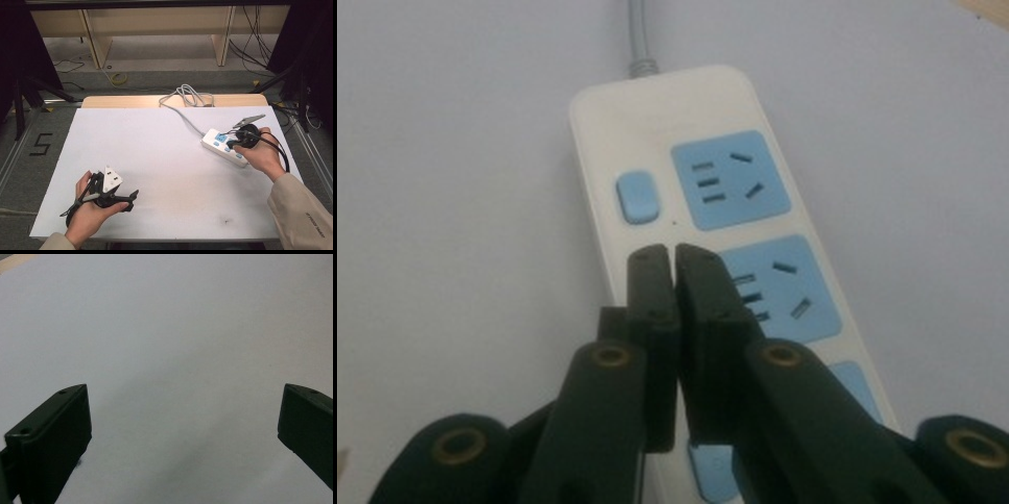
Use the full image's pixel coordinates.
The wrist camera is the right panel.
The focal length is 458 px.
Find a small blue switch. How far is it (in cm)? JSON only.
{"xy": [638, 196], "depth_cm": 15.0}
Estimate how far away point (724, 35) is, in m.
0.218
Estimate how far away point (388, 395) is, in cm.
15.5
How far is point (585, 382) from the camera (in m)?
0.063
